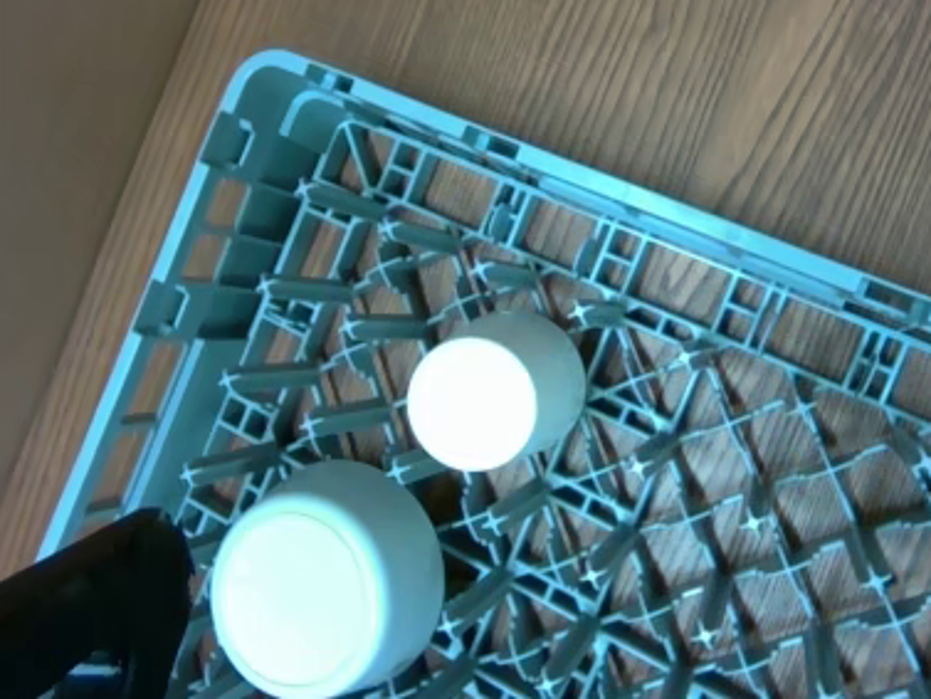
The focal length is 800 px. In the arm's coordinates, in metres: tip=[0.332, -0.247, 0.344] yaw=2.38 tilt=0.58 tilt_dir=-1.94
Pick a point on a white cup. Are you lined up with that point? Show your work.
White cup: pixel (329, 556)
Spot straight below the gripper: (720, 389)
Error right in the image ≈ -0.180 m
Error up in the image ≈ -0.079 m
Image right, in the arm's axes = (cos(yaw), sin(yaw)) = (cos(2.38), sin(2.38)) = (-0.724, 0.690)
Image up, in the arm's axes = (-sin(yaw), cos(yaw)) = (-0.690, -0.724)
Move = error right × image right + error up × image up = -0.180 × (-0.724, 0.690) + (-0.079) × (-0.690, -0.724) = (0.185, -0.067) m
Target = tip + move = (0.332, -0.247) + (0.185, -0.067) = (0.517, -0.314) m
Length of the move = √(0.185² + (-0.067)²) = 0.197 m
Lined up (within 0.02 m)? 0.197 ≥ 0.02, so no
